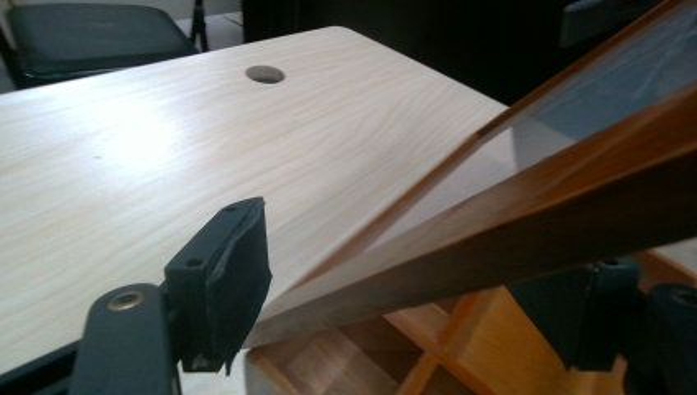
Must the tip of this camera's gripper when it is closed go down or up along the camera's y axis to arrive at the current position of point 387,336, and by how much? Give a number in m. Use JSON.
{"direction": "down", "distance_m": 0.069}

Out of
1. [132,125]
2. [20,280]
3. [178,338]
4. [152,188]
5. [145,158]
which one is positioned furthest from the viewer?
[132,125]

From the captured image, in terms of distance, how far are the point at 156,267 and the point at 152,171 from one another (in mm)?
99

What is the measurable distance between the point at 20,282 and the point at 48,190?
0.082 m

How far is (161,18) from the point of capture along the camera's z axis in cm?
105.8

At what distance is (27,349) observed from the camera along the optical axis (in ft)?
0.630

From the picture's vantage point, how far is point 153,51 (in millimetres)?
910

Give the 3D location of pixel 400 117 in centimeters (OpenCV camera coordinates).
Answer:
(6.5, -10.1, 44.8)

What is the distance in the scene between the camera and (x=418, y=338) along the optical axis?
184 millimetres

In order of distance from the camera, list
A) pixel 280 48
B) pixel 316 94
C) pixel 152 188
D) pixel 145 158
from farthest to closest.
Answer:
pixel 280 48
pixel 316 94
pixel 145 158
pixel 152 188

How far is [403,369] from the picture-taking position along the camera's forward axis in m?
0.206

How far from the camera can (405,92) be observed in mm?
499

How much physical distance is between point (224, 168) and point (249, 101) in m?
0.122

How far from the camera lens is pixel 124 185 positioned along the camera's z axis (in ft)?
0.936

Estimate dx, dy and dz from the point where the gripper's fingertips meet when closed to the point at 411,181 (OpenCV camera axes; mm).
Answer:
(54, -24, 247)

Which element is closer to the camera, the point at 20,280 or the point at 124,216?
the point at 20,280

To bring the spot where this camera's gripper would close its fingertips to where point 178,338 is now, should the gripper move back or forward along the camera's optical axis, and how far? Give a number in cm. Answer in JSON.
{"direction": "back", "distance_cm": 5.2}

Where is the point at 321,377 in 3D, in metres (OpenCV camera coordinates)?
(-0.016, 0.105, 0.208)

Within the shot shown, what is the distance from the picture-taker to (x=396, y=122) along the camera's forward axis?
1.435 ft

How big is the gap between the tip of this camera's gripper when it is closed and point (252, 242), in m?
0.046

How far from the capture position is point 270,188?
314mm

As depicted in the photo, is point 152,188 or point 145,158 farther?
point 145,158

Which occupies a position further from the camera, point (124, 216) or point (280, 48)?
point (280, 48)

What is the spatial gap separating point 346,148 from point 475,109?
236 millimetres

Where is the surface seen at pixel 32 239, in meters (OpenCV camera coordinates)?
(-0.212, 0.028, 0.237)

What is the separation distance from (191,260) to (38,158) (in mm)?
319

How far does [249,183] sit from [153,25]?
968mm
